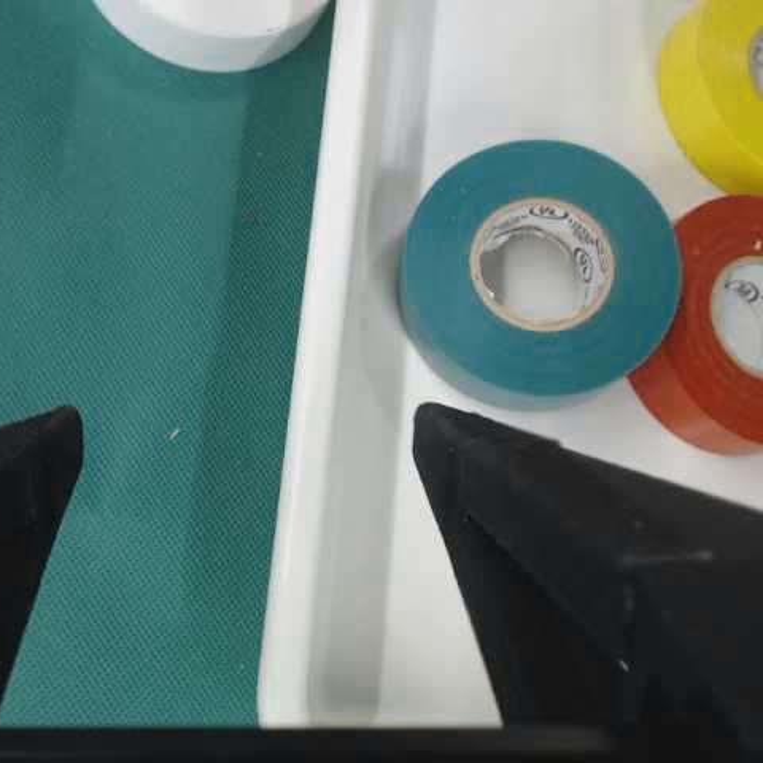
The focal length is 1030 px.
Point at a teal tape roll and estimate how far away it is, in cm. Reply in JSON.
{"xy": [563, 194], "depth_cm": 27.4}
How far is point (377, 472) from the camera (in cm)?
26.9
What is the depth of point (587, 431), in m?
0.28
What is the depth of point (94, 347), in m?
0.26
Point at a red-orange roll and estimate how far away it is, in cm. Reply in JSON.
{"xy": [701, 382], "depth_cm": 27.7}
